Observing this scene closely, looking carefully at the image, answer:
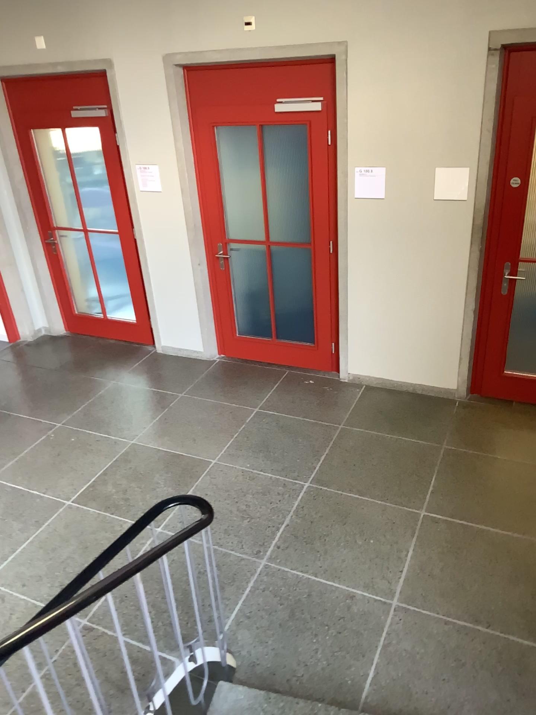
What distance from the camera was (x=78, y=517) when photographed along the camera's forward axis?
366 cm

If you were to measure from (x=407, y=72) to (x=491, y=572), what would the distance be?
295 cm

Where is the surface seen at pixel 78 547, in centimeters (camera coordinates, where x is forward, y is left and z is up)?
(341, 110, -110)

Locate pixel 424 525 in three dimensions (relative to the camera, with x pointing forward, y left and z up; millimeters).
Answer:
(3408, -893, -975)

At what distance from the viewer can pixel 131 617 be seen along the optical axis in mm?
2662

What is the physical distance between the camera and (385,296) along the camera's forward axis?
14.6 feet

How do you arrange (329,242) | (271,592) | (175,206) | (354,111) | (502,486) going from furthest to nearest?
(175,206) > (329,242) > (354,111) > (502,486) > (271,592)

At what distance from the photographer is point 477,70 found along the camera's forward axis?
351 cm

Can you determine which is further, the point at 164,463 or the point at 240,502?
the point at 164,463

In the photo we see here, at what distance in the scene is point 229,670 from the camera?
2627mm

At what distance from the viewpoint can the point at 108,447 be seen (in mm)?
4293

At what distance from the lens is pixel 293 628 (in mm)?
2865

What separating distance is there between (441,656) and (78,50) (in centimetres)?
469

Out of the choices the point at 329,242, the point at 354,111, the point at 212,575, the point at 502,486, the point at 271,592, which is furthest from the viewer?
the point at 329,242

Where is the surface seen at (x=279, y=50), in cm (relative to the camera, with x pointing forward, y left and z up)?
(392, -7, 202)

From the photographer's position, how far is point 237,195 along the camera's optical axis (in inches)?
185

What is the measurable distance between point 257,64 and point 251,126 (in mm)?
405

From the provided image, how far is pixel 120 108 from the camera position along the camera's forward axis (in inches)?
183

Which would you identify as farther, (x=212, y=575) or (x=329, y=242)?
(x=329, y=242)

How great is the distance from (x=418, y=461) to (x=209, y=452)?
1429mm

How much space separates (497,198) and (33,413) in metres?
3.80

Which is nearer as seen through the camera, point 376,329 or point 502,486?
point 502,486

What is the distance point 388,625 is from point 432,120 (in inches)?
116
